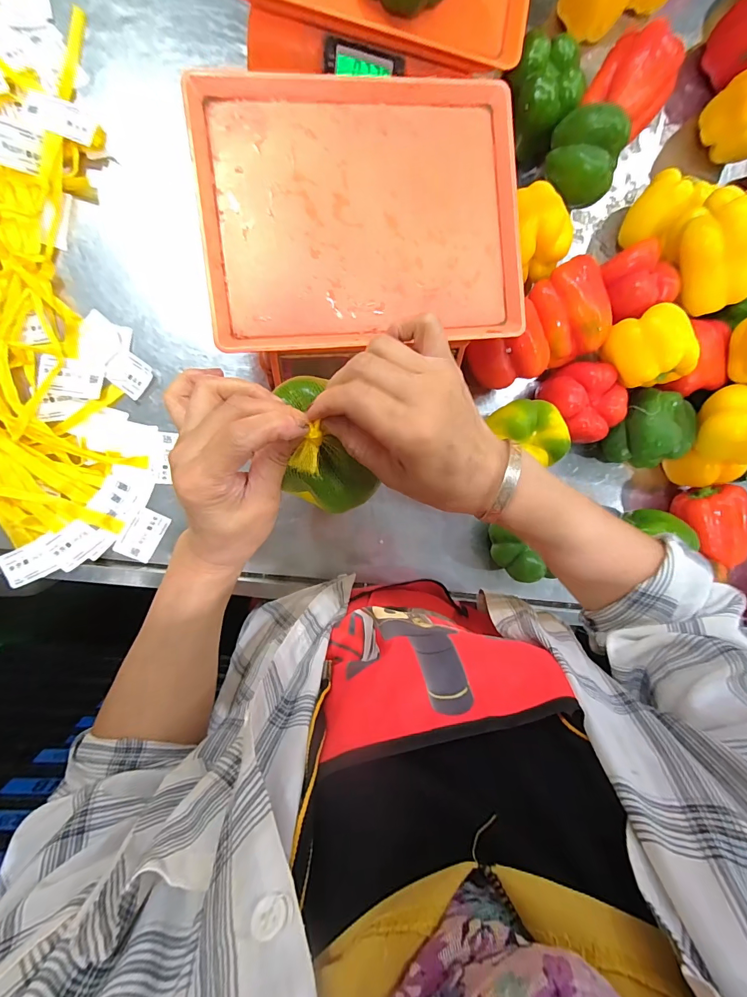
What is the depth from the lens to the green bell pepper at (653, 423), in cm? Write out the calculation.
Edge pixels: (598, 445), (693, 445)
True span parallel to the image plane ≈ 12.2 cm
Apparent span = 693 - 598 = 95 px
Focal length ≈ 390 px
Depth = focal length × true span / apparent span = 390 × 12.2 / 95 = 50.1 cm
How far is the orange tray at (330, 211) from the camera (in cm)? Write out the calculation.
Edge pixels: (200, 211), (516, 211)
True span parallel to the image plane ≈ 29.6 cm
Apparent span = 516 - 200 = 316 px
Depth = focal length × true span / apparent span = 390 × 29.6 / 316 = 36.5 cm
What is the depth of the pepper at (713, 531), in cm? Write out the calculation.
Edge pixels: (727, 484), (727, 573)
True span parallel to the image plane ≈ 12.0 cm
Apparent span = 573 - 484 = 89 px
Depth = focal length × true span / apparent span = 390 × 12.0 / 89 = 52.6 cm
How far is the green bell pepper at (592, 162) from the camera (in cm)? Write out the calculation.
Edge pixels: (611, 103), (569, 209)
True span parallel to the image plane ≈ 13.4 cm
Apparent span = √((611 - 569)² + (209 - 103)²) = 114 px
Depth = focal length × true span / apparent span = 390 × 13.4 / 114 = 45.8 cm
